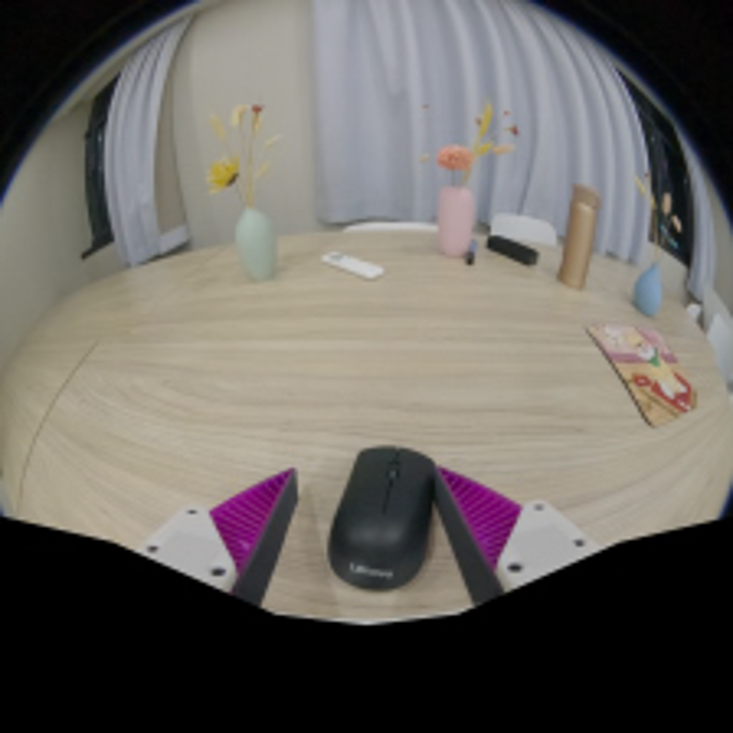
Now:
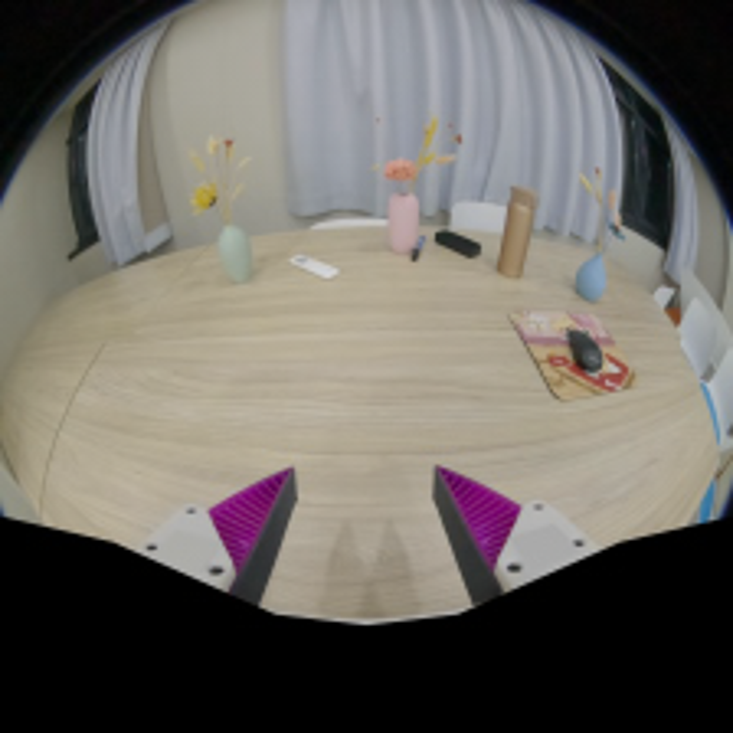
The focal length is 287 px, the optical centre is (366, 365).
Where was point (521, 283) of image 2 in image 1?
[585, 294]
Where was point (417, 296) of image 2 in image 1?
[483, 301]
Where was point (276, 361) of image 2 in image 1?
[305, 375]
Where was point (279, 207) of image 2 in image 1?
[307, 214]
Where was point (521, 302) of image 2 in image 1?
[592, 315]
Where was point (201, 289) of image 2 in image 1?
[213, 287]
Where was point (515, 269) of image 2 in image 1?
[578, 279]
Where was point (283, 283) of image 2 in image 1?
[314, 281]
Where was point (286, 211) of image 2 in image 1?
[314, 217]
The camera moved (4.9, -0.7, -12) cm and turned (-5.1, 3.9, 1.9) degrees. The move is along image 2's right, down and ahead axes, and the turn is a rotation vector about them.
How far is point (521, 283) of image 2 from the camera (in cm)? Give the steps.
Same point in image 1: (585, 294)
Lens distortion: too large to triangulate
Depth ≈ 56.7 cm
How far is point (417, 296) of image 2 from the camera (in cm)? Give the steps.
Same point in image 1: (483, 301)
Lens distortion: too large to triangulate
Depth ≈ 51.9 cm
